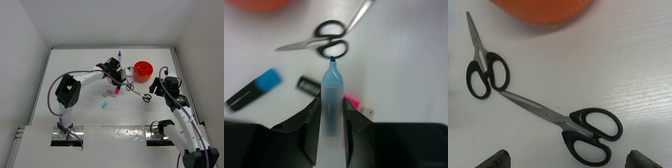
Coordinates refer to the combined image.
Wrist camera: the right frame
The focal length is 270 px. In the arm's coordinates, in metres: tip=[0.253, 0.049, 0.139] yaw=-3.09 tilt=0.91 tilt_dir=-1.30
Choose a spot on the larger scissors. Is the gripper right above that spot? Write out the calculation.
Larger scissors: at (587, 132)
Going straight down, the gripper lands at: (605, 140)
Gap right in the picture ≈ -0.020 m
Gap up in the picture ≈ 0.009 m
Picture right, in the arm's axes = (cos(yaw), sin(yaw)) = (cos(-3.09), sin(-3.09)) = (-0.999, -0.052)
Picture up, in the arm's axes = (-sin(yaw), cos(yaw)) = (0.052, -0.999)
Move = gap right × picture right + gap up × picture up = -0.020 × (-0.999, -0.052) + 0.009 × (0.052, -0.999) = (0.020, -0.008) m
New position = tip + move = (0.253, 0.049) + (0.020, -0.008) = (0.273, 0.041) m
Length of the move = √(0.020² + (-0.008)²) = 0.022 m
Lined up (within 0.02 m)? 0.022 ≥ 0.02, so no
